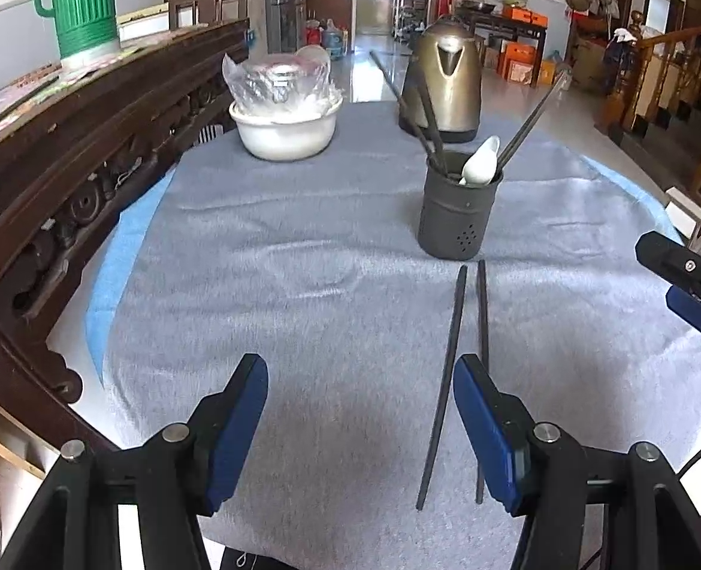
Prompt: Can you tell how far the spot at pixel (103, 331) is from the camera (cm)?
Response: 31.6 cm.

Prompt: Which one is less deep in the scene, the spot at pixel (446, 182) or the spot at pixel (342, 507)?
Response: The spot at pixel (342, 507).

Prompt: From this vantage point, how far off is the spot at pixel (60, 302) (cm)?
Response: 34.6 cm.

Prompt: Tell me how far into the scene the spot at pixel (146, 470) sits, measured from the camera. Measure in cm.
Response: 6.4 cm.

Prompt: What's the z-distance of the spot at pixel (545, 265) from the camera (cm)?
Response: 38.9 cm.

Prompt: is the camera less than 200 cm away from the spot at pixel (504, 91)
Response: No.

Prompt: If I drew a straight line from the spot at pixel (446, 182) to the spot at pixel (146, 470), how long would it be (cm)?
Response: 33.2 cm.

Prompt: Quick check: how far is the spot at pixel (342, 507) from the spot at pixel (60, 302) (cm)?
Response: 39.0 cm.

